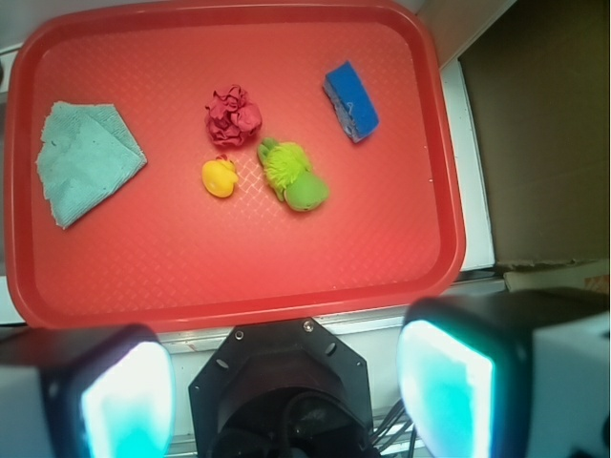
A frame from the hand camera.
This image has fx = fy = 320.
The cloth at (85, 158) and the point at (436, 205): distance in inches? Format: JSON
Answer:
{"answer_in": 12}
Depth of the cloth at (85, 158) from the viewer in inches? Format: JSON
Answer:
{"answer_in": 10}
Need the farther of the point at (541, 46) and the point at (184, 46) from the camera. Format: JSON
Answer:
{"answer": "point at (184, 46)"}
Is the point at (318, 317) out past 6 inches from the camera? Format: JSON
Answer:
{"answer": true}
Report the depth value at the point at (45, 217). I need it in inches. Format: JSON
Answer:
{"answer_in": 10}
